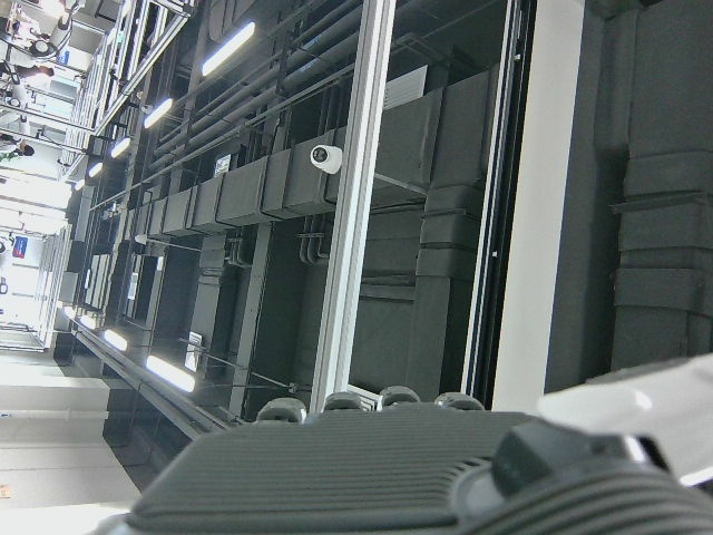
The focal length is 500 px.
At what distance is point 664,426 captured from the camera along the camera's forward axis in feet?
0.268

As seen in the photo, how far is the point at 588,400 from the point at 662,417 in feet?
0.036

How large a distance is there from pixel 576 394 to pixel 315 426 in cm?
5.4

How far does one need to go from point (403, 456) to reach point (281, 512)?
2.6cm

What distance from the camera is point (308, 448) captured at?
3.95 inches

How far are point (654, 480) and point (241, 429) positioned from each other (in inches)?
3.02

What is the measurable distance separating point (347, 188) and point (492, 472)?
113.5cm

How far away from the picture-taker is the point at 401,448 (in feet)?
0.328

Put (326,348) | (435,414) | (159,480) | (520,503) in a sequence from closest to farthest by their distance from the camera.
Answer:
(520,503)
(159,480)
(435,414)
(326,348)

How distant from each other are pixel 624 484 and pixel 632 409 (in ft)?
0.054

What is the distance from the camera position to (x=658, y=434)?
0.267 feet

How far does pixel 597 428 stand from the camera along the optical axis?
0.269 ft

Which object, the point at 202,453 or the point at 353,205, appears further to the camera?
the point at 353,205

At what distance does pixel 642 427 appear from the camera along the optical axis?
81 millimetres

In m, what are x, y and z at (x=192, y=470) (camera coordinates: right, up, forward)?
(-0.031, -0.037, 0.094)

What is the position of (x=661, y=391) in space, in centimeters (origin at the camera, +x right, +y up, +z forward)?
(5.1, -2.0, 8.5)

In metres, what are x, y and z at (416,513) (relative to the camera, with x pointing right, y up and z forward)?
(0.009, -0.039, 0.080)

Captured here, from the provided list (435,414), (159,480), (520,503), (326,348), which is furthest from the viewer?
(326,348)

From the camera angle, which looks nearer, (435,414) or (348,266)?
(435,414)

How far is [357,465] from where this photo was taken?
0.095 m

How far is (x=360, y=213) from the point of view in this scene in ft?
3.863

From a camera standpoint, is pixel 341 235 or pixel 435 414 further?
pixel 341 235

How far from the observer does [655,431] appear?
8.1 centimetres
